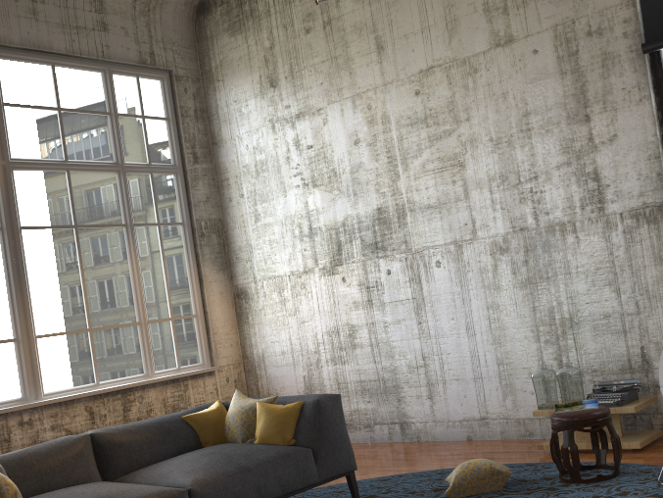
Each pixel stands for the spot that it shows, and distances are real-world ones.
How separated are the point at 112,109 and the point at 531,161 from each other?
177 inches

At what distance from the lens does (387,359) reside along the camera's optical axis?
8.68 m

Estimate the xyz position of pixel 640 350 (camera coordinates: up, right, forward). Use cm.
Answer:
(-83, 253, 694)

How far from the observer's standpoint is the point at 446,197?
8.13 meters

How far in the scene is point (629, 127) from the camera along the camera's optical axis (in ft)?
22.7

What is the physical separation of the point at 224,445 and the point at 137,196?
4193mm

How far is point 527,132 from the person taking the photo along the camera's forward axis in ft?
24.7

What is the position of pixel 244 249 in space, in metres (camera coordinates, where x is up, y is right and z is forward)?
(-0.01, -0.99, 9.97)

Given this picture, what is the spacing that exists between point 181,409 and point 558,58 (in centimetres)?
526

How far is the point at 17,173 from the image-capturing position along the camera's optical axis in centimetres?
848

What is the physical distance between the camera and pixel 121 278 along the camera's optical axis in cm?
916

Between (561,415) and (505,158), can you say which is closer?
(561,415)

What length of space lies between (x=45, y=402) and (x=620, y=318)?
5206 millimetres

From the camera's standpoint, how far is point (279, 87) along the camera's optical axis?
949 cm

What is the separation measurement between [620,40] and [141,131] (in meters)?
5.17

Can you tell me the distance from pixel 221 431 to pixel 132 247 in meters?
3.51

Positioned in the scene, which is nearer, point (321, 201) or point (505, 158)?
point (505, 158)

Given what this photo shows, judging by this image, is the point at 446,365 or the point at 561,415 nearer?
the point at 561,415

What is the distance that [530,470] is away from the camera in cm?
639

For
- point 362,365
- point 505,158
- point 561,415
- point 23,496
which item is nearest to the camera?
point 23,496

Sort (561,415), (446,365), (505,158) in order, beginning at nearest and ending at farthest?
(561,415) → (505,158) → (446,365)

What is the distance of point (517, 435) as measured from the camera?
304 inches

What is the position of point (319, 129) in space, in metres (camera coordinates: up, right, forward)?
(1.24, -0.12, 9.14)
